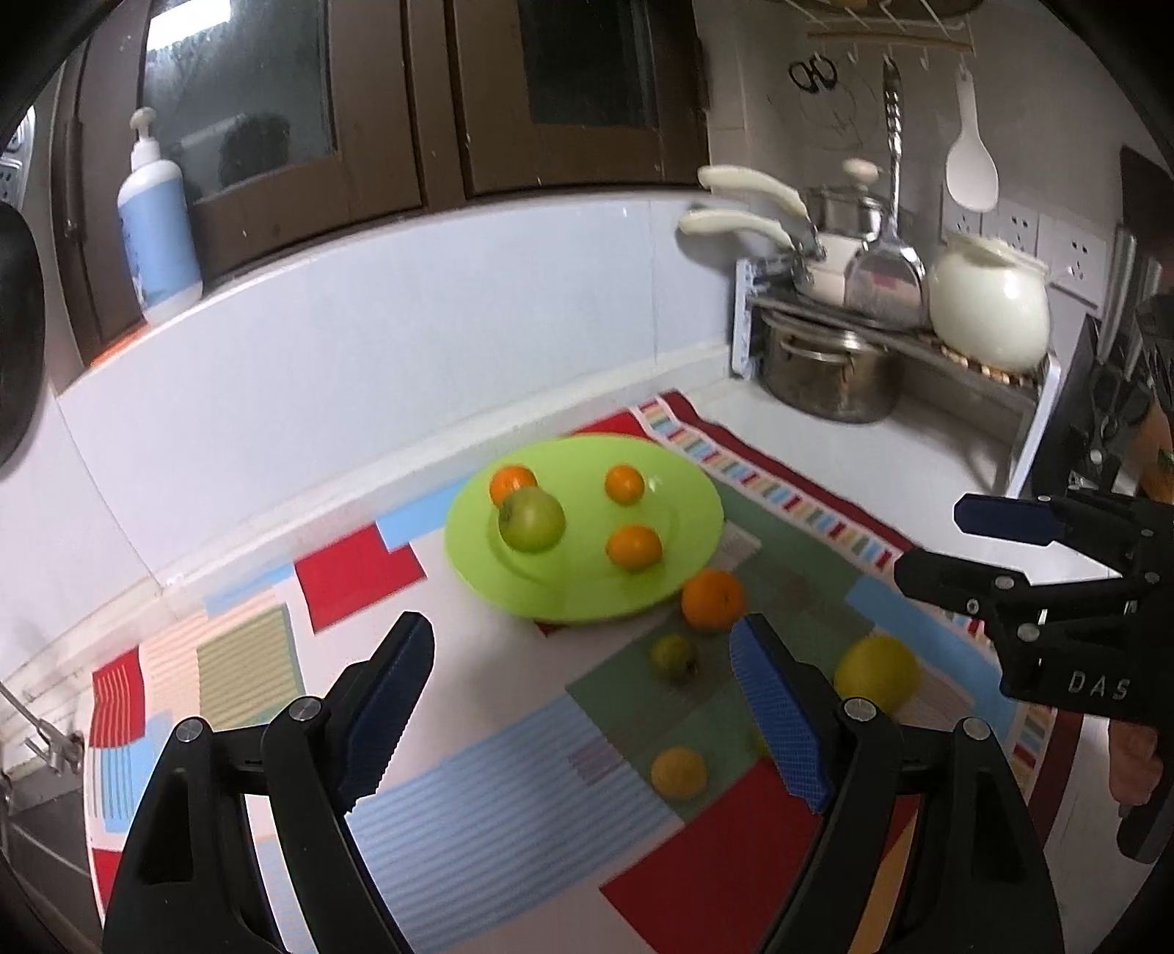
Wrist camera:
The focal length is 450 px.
- What is wider in real life, the green apple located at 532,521 or the small yellow fruit located at 679,773?
- The green apple
- From the camera's viewpoint, does the small yellow fruit located at 679,773 sit closer or farther than the green apple?
- Closer
- Is the green plate located at 572,581 at a smaller or larger distance from the camera than the small yellow fruit located at 679,773? Say closer or farther.
- Farther
- Picture-wise, is the green plate located at 572,581 up or down from the small yellow fruit located at 679,773?
- Up
- Ignoring left and right, is the green apple up or down from the small yellow fruit located at 679,773 in the picture?
- Up
- Along the camera's axes, how far is it from the green apple located at 532,521 to the dark green fruit located at 674,657 in each of left/right, up/down and forward/back? No need to be exact.
- 9 centimeters right, 7 centimeters down, 8 centimeters back
